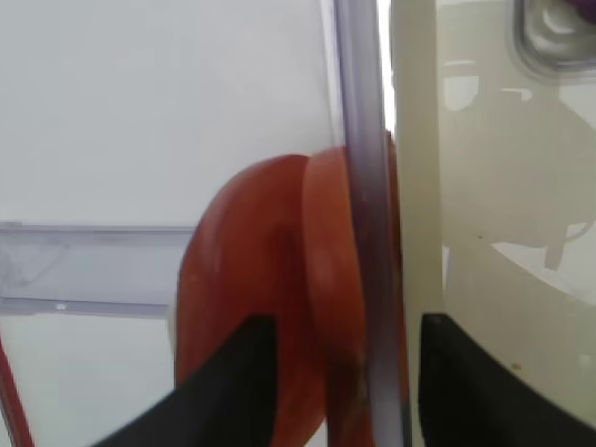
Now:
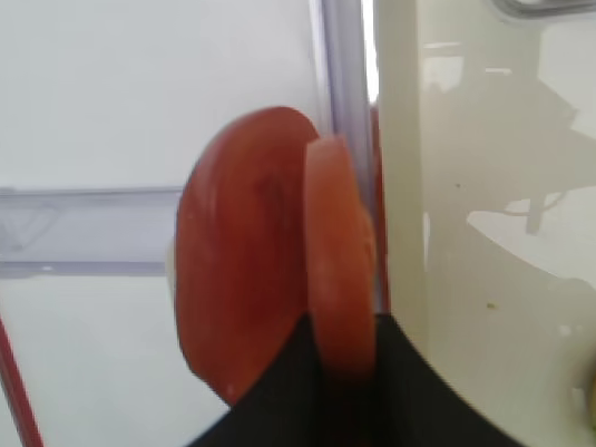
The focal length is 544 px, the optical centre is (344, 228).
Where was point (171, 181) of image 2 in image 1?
[179, 221]
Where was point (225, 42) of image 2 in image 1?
[240, 82]
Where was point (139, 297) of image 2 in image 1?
[145, 337]
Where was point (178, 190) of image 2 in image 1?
[187, 231]
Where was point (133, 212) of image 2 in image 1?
[140, 251]
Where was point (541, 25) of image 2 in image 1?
[575, 73]
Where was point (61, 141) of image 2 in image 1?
[70, 176]
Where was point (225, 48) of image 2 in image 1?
[239, 88]
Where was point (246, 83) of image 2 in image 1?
[260, 124]
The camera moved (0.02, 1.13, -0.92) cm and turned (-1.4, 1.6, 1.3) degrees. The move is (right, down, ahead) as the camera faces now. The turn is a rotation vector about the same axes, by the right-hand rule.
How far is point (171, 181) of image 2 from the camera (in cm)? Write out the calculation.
Match in image 1: (179, 221)
Lens distortion: small
Corrected for the turn = (179, 221) rotated by (1.4, -1.6, -1.3) degrees = (162, 212)
Disparity in y = 212 - 181 = 31 px
Pixels from centre = 212 - 228 = -16 px
Depth = (focal length · move down - pixels from centre · move ahead) / disparity = (544 · 1.13 - (-16) · (-0.92)) / 31 = (614.72 - 14.72) / 31 = 600 / 31 = 19.4 cm
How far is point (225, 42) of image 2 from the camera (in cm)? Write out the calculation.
Match in image 1: (240, 82)
Lens distortion: small
Corrected for the turn = (240, 82) rotated by (1.4, -1.6, -1.3) degrees = (220, 69)
Disparity in y = 69 - 42 = 27 px
Pixels from centre = 69 - 228 = -159 px
Depth = (focal length · move down - pixels from centre · move ahead) / disparity = (544 · 1.13 - (-159) · (-0.92)) / 27 = (614.72 - 146.28) / 27 = 468.44 / 27 = 17.3 cm
